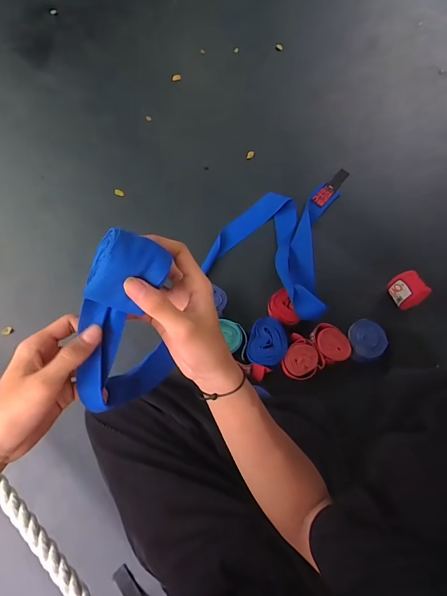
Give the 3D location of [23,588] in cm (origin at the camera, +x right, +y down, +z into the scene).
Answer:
(-33.9, 49.3, 60.8)

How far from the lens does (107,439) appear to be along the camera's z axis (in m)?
0.540

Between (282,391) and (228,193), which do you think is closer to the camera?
(282,391)

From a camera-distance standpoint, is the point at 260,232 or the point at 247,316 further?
the point at 260,232

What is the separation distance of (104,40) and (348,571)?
129.3cm

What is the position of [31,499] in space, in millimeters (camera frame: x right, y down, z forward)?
(-334, 350, 621)

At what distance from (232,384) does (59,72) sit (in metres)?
1.069

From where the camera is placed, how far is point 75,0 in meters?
1.091

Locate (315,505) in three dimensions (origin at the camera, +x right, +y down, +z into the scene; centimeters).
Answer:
(10.1, 22.8, 39.5)

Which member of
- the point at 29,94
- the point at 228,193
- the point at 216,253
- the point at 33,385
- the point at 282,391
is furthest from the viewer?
the point at 29,94

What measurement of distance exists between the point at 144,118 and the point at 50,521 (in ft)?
2.988

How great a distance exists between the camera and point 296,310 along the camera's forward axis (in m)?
0.710

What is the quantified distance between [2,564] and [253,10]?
4.698 ft

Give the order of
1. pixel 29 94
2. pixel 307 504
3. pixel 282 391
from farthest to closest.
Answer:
1. pixel 29 94
2. pixel 282 391
3. pixel 307 504

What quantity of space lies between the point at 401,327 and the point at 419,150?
46.2cm

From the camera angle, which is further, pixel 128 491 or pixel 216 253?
pixel 216 253

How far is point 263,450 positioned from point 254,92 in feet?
3.197

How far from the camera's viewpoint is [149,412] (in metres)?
0.562

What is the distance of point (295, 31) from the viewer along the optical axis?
1019 millimetres

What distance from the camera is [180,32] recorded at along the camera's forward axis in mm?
1018

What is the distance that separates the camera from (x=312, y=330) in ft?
2.286

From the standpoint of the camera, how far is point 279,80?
999 millimetres

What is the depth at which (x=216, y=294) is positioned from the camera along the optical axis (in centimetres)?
70.7
